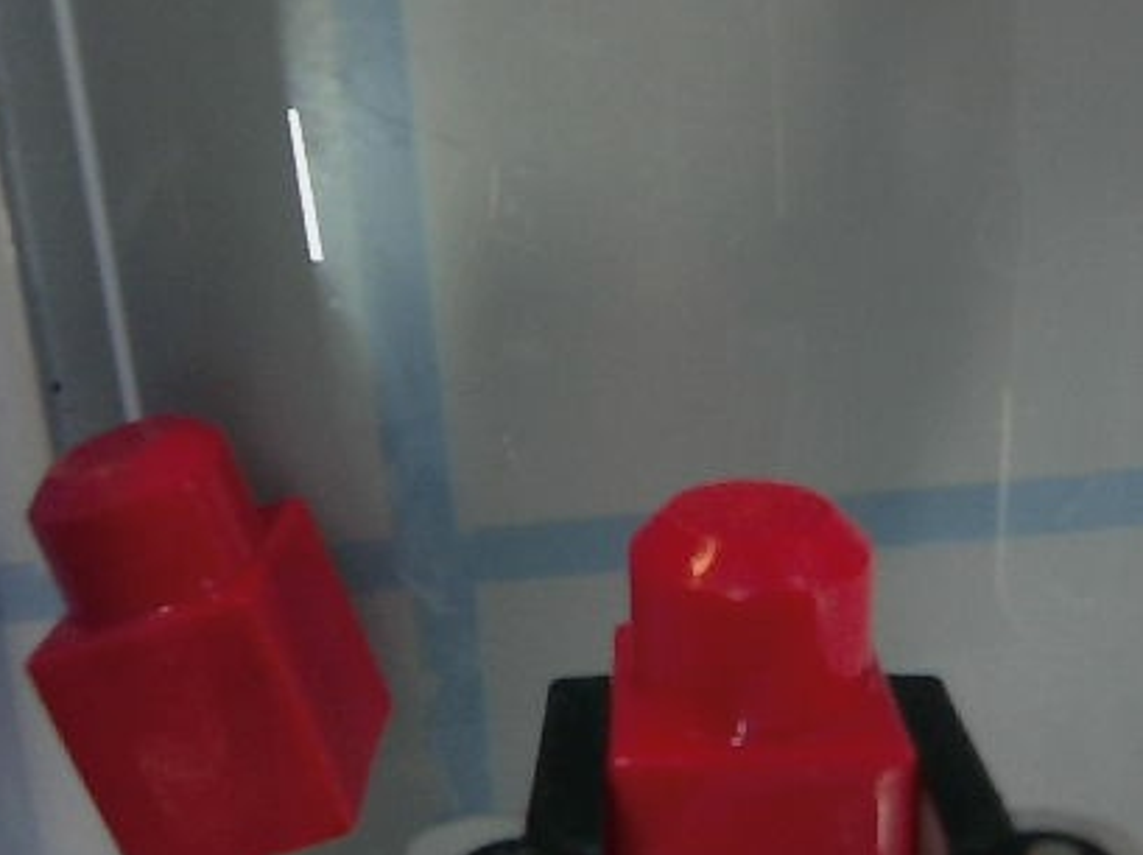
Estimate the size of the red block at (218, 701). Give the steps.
True size ~ 6.0 cm
Opposite edges: (100, 440), (287, 852)
Apparent size = sqrt((287 - 100)**2 + (852 - 440)**2) = 452 px
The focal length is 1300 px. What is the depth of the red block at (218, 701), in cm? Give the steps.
Depth = focal length * true size / apparent size = 1300 * 6.0 / 452 = 17.3 cm
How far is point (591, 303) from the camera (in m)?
0.19
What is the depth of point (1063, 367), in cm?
20.2
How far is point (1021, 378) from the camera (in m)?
0.20
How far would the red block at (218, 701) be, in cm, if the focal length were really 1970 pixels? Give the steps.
Depth = focal length * true size / apparent size = 1970 * 6.0 / 452 = 26.2 cm
